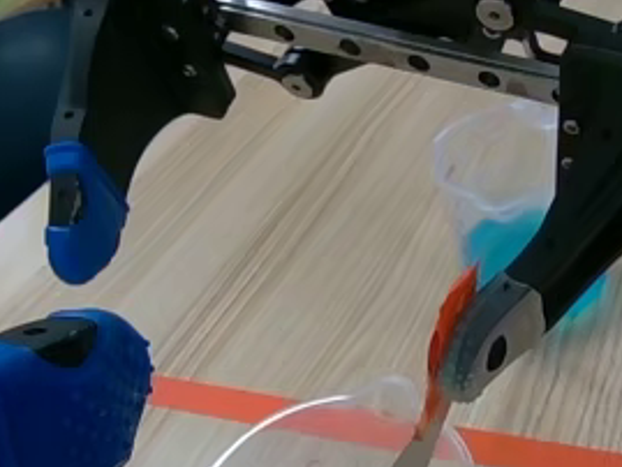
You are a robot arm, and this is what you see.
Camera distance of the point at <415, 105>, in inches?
roughly 26.8 inches
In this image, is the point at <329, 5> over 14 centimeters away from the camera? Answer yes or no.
yes
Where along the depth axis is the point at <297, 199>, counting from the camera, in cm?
roughly 60.7 centimeters
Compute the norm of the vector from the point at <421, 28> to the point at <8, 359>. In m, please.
roughly 0.193 meters
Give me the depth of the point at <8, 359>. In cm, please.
roughly 9.3 centimeters
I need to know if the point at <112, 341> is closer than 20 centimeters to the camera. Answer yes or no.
yes
